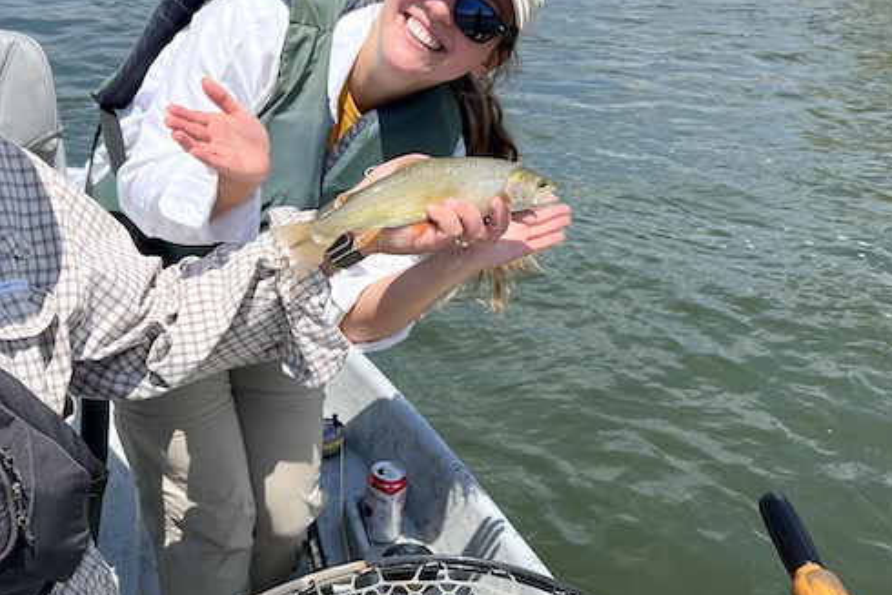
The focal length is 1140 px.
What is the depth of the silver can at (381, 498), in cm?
343.8
